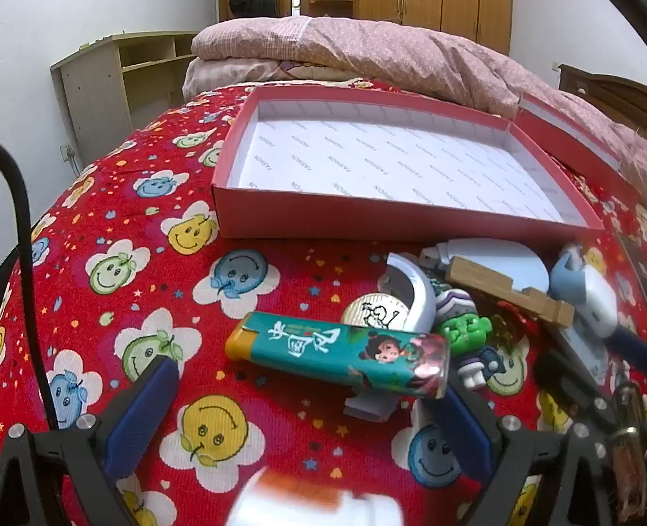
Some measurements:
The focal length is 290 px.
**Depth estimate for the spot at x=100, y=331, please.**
Estimated at 0.103m.

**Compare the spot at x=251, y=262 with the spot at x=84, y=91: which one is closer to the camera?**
The spot at x=251, y=262 is the nearer one.

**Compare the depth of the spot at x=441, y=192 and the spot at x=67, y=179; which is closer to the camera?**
The spot at x=441, y=192 is closer.

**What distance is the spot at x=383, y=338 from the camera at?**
Maybe 0.091m.

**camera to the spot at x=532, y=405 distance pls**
0.097m from the camera.

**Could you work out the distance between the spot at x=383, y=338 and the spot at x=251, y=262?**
0.076m or so.

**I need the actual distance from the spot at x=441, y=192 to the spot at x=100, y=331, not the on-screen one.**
0.221m or so.

